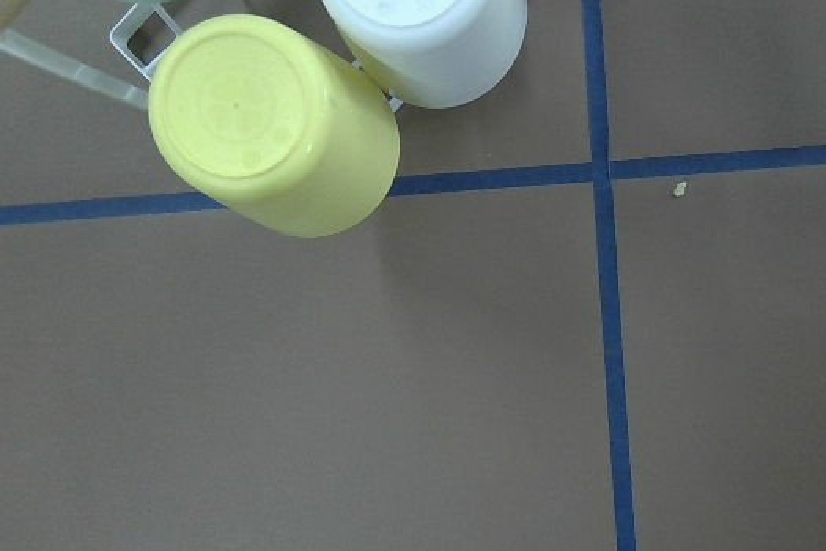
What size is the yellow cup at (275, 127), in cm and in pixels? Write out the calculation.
Real size ~ 9.5 cm
Endpoints: (160, 60), (385, 192)
Size in pixels = sqrt((385 - 160)**2 + (192 - 60)**2) = 261 px
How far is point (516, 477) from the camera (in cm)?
38.1
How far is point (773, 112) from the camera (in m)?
0.370
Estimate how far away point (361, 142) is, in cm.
25.4
